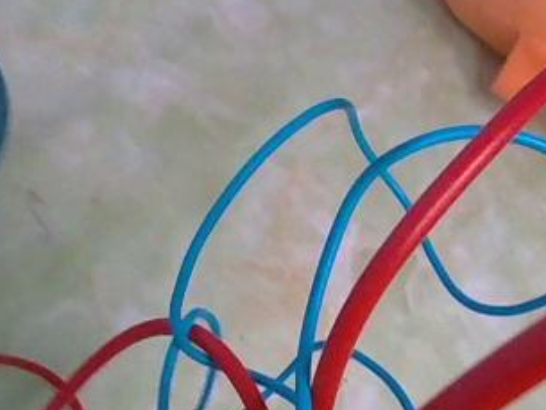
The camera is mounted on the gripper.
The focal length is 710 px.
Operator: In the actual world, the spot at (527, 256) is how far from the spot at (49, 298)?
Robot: about 212 millimeters
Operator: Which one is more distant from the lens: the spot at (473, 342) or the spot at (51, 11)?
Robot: the spot at (51, 11)
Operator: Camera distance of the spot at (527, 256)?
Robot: about 325 millimeters
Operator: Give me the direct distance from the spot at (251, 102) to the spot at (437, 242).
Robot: about 110 millimeters
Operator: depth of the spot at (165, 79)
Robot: about 334 millimeters
